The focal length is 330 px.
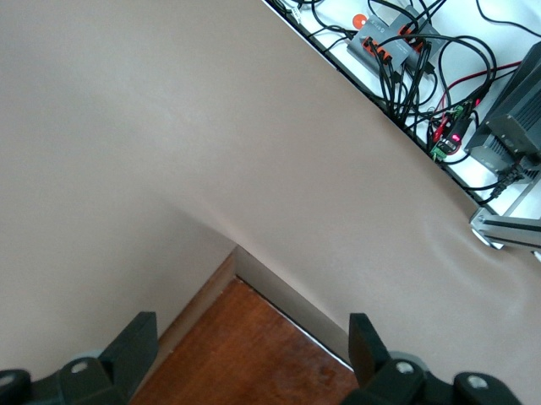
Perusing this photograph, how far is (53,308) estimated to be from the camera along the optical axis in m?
0.555

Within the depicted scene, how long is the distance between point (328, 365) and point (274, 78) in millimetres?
459

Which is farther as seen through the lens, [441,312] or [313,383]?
[441,312]

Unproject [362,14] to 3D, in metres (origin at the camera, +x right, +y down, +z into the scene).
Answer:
(0.161, -0.348, 0.589)

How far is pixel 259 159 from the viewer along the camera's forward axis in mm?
576

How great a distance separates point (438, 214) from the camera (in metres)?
0.611

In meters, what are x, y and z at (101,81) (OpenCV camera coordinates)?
(-0.288, -0.210, 0.546)

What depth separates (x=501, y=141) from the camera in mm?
558

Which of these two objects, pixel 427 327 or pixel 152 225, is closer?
pixel 152 225

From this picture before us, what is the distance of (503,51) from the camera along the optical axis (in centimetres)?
61.6

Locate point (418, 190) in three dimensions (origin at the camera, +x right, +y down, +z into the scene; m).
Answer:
(0.269, -0.029, 0.606)

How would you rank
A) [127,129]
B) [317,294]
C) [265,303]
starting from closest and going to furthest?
[265,303], [127,129], [317,294]

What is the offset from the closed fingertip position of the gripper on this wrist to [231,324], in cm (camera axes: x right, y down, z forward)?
(-3.7, 7.2, 20.7)

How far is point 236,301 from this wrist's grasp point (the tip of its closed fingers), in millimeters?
213

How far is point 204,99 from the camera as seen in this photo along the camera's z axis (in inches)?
22.17

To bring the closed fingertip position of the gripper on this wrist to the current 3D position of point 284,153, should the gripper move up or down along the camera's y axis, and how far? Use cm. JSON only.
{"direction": "up", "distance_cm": 15.6}

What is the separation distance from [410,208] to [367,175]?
104 millimetres

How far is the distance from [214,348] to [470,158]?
1.857ft

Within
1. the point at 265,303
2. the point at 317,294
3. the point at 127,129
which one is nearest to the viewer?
the point at 265,303

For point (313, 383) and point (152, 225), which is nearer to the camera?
point (313, 383)

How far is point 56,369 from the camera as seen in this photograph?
56.0 centimetres

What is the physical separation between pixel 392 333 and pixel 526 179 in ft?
1.208

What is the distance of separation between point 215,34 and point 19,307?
574mm

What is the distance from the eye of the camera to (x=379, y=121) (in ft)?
1.949

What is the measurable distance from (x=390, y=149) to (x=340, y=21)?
9.83 inches

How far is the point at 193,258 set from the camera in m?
0.573

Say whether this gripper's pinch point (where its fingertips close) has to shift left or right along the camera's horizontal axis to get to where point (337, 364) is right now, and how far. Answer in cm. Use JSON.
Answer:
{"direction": "right", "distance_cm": 8.7}
